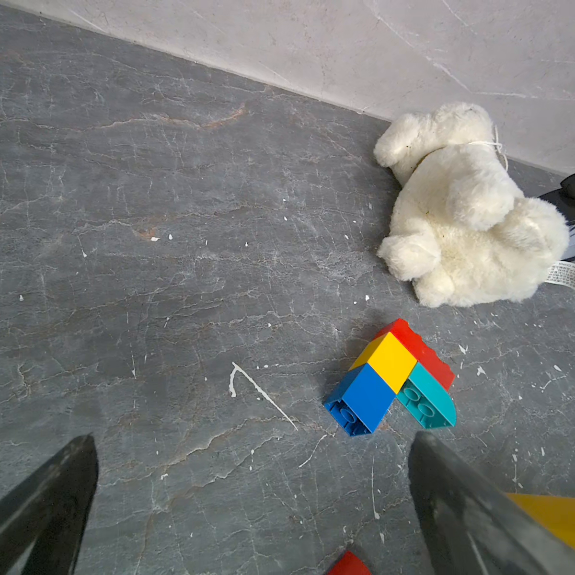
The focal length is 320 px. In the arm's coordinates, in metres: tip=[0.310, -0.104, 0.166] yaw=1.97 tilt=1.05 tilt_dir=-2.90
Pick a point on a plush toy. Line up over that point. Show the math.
Plush toy: pixel (475, 240)
Going straight down, the gripper lands at: (192, 475)
Error right in the picture: about 0.243 m
Error up in the picture: about 0.182 m
Picture right, in the arm's axes = (cos(yaw), sin(yaw)) = (cos(1.97), sin(1.97)) = (-0.389, 0.921)
Picture up, in the arm's axes = (-sin(yaw), cos(yaw)) = (-0.921, -0.389)
Move = error right * picture right + error up * picture up = 0.243 * (-0.389, 0.921) + 0.182 * (-0.921, -0.389) = (-0.262, 0.153) m
New position = tip + move = (0.310, -0.104) + (-0.262, 0.153) = (0.048, 0.049) m
Length of the move = sqrt((-0.262)^2 + 0.153^2) = 0.303 m
Lined up already (within 0.02 m)? 0.303 >= 0.02, so no
